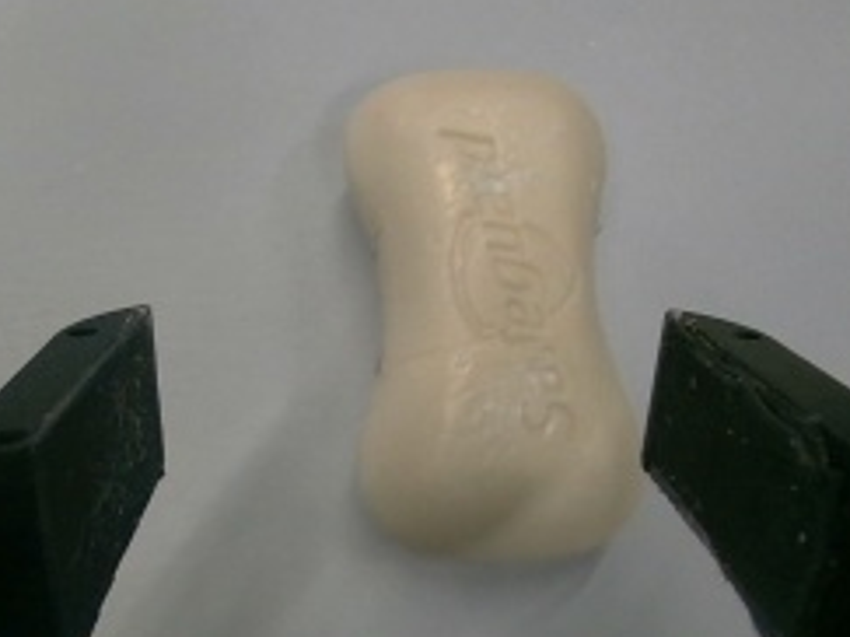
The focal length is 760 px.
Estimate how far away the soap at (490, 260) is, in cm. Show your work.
True size ≈ 9.2 cm
Endpoints: (482, 73), (503, 562)
Apparent size = √((503 - 482)² + (562 - 73)²) = 489 px
Distance = focal length × true size / apparent size = 760 × 9.2 / 489 = 14.3 cm
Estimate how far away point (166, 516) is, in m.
0.15
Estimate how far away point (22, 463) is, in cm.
7.3
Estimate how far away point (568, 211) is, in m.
0.14
